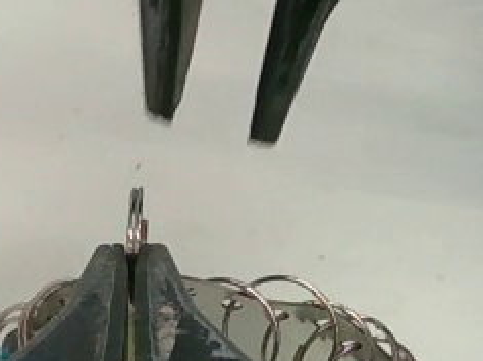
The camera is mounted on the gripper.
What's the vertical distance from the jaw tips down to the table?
To bring its tips level with the table, the hand must descend 0.165 metres.
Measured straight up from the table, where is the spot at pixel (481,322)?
Relative to the table, the height of the spot at pixel (481,322) is 0.000 metres.
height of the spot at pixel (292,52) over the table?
Measured up from the table, the spot at pixel (292,52) is at 0.201 metres.
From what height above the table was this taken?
The lens's height over the table is 0.275 metres.
